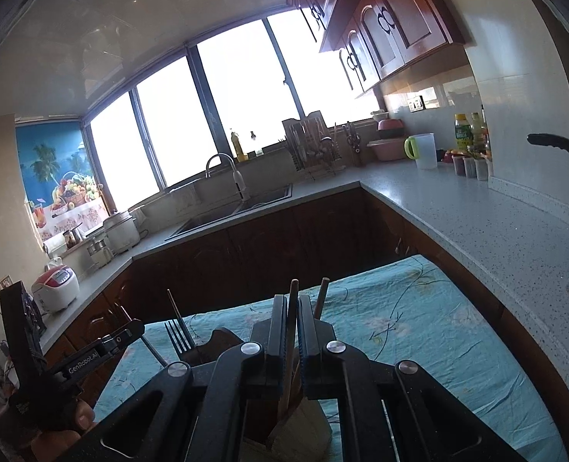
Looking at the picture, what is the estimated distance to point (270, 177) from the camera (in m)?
1.621

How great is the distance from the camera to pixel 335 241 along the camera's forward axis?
3.965ft

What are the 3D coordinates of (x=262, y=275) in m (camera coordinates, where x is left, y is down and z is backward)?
(0.124, 0.246, -1.298)

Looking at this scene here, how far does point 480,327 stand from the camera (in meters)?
0.246

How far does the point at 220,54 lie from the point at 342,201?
1598 millimetres

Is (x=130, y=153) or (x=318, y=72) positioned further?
(x=130, y=153)

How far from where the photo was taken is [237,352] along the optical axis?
72 millimetres

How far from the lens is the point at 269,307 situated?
499mm

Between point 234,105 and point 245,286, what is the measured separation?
1.366 metres

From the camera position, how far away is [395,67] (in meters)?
0.747

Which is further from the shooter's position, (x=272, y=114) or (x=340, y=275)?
(x=272, y=114)

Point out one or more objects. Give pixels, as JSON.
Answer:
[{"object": "fork", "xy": [180, 338]}]

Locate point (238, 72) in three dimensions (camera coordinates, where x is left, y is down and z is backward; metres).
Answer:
(0.373, -1.278, -1.570)

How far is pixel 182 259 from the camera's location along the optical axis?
1.283 meters

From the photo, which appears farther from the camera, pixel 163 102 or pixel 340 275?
pixel 163 102

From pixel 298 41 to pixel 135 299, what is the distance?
2.219m

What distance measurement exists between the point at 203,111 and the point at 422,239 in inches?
72.11

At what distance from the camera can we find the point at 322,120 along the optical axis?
1.468 meters
